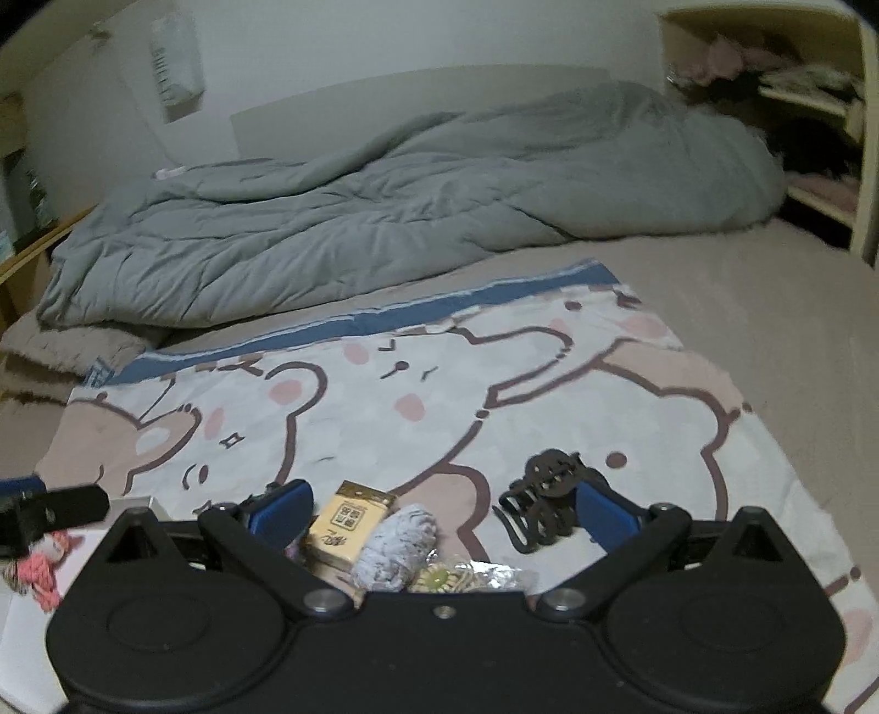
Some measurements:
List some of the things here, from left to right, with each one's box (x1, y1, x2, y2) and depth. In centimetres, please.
grey comforter: [39, 83, 783, 327], 68.6 cm
gold box: [307, 481, 396, 572], 29.8 cm
light grey yarn bundle: [351, 504, 437, 591], 27.3 cm
clear plastic packet: [408, 551, 537, 594], 25.4 cm

